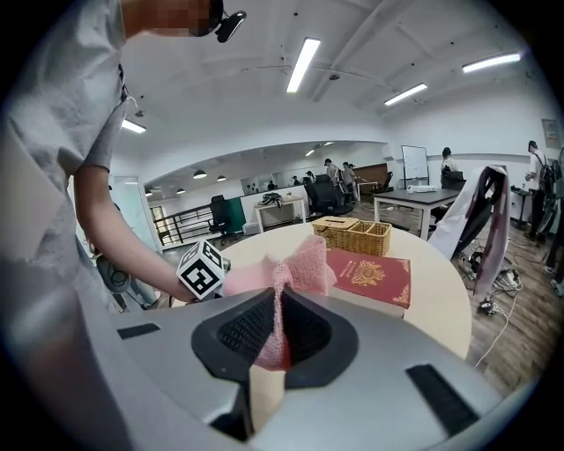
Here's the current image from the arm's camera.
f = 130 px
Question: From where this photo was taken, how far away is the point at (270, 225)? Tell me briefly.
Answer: About 3.63 meters from the camera.

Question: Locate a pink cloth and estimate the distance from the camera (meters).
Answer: (304, 265), 0.12 meters

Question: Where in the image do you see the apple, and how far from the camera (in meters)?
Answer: I can't see the apple here.

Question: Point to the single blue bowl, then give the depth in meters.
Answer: I don't see a single blue bowl.

